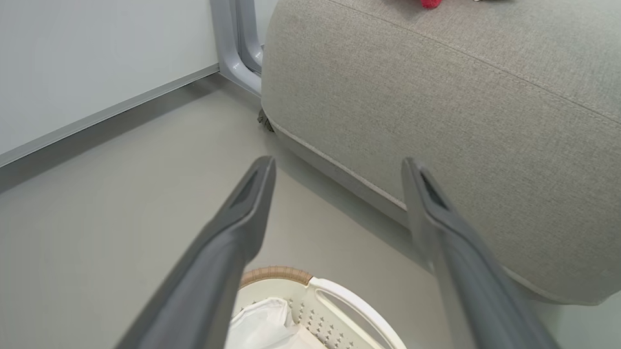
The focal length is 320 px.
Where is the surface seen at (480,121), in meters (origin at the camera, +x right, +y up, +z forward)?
(0.183, 0.058, 0.325)

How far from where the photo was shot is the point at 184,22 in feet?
2.05

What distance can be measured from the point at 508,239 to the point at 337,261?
0.837ft

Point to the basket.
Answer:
(361, 322)

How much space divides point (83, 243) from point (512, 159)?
0.60 meters

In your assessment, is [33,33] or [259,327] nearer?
[259,327]

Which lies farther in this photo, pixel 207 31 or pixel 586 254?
pixel 207 31

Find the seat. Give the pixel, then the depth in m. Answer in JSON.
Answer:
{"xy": [497, 96], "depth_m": 0.314}

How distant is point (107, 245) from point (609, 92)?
67.1 centimetres

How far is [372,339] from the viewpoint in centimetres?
32.0

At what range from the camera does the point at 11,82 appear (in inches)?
18.24

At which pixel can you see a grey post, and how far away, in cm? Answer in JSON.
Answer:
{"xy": [232, 24], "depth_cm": 68.7}

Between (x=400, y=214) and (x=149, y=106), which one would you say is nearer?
(x=400, y=214)

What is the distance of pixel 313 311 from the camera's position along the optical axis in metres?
0.36

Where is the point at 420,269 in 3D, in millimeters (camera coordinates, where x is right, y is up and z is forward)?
(184, -158, 516)

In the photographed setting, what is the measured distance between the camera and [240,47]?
76.1 centimetres

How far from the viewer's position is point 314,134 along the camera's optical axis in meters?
0.49

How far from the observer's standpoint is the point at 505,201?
345 mm

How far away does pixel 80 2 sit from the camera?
0.48 metres

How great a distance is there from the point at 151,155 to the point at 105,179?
0.09 meters
